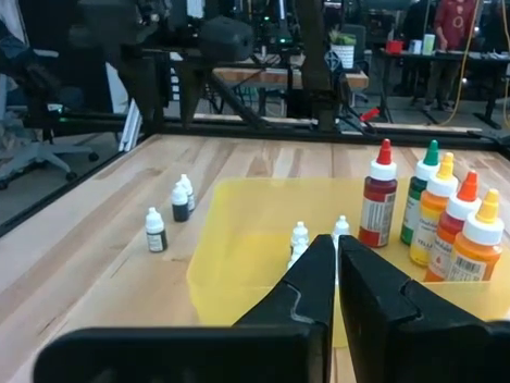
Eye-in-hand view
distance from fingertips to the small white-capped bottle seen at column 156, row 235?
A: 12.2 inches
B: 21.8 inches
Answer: A
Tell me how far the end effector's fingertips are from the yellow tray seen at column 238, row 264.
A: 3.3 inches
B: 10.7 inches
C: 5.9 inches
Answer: B
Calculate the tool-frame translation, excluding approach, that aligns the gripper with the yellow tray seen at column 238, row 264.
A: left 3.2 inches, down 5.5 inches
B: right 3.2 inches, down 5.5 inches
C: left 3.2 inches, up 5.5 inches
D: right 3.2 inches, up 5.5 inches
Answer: A
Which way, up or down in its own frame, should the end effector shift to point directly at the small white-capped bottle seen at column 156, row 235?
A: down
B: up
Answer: A
